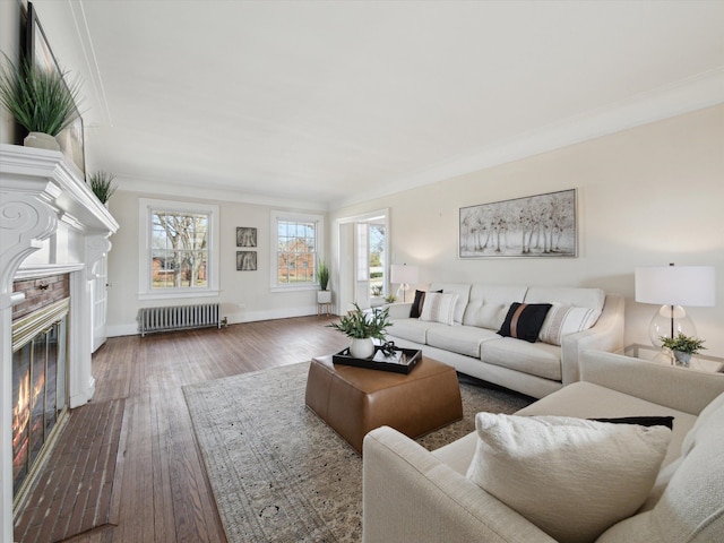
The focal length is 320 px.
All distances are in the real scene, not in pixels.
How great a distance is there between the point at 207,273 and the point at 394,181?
3.86 m

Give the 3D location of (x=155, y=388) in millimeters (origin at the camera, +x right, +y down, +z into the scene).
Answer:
(-1998, 1133, 3051)

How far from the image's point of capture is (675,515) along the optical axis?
56 cm

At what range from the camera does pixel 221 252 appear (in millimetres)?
6047

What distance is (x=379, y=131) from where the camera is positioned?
3.46 meters

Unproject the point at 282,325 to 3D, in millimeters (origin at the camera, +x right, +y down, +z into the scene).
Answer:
(-1531, 1032, 6051)

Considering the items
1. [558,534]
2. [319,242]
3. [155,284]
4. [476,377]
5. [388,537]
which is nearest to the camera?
[558,534]

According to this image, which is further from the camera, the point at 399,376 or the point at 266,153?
the point at 266,153

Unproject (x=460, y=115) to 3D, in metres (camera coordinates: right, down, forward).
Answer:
(0.97, -1.53, 3.10)

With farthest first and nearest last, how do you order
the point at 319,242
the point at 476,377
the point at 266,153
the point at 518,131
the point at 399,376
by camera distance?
1. the point at 319,242
2. the point at 266,153
3. the point at 518,131
4. the point at 476,377
5. the point at 399,376

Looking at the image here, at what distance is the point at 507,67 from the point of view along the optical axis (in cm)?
233

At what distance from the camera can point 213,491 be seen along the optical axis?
168 cm

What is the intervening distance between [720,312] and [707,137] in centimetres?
137

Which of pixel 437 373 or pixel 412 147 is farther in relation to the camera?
pixel 412 147

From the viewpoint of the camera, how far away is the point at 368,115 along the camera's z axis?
3.09 meters

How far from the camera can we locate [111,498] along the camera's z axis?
1640mm

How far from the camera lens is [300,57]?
2.22m

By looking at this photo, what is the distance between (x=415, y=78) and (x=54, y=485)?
3485mm

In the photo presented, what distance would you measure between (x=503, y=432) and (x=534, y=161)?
3.59m

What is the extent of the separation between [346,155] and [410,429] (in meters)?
3.38

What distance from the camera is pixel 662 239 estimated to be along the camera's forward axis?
2684mm

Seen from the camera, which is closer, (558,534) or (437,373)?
(558,534)

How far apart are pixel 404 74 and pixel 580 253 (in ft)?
7.94
